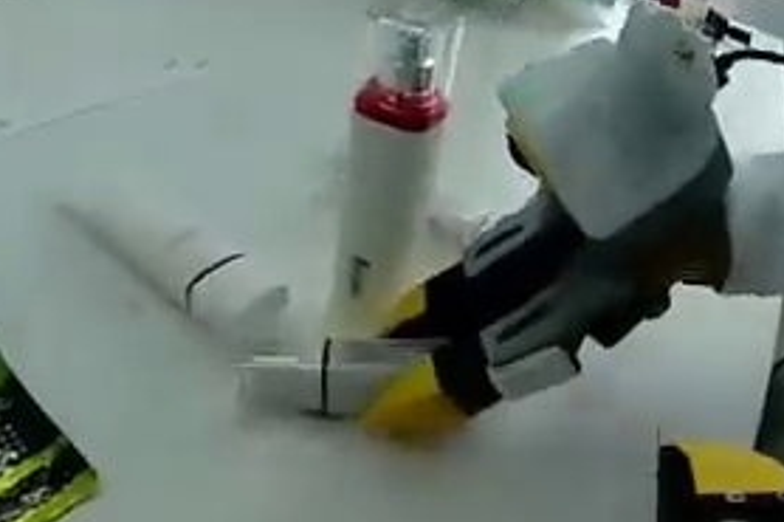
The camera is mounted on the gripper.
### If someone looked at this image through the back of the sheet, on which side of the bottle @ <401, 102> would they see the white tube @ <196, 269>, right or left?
right

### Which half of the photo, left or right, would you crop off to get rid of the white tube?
left

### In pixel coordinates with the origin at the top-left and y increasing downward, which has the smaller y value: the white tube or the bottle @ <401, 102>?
the bottle

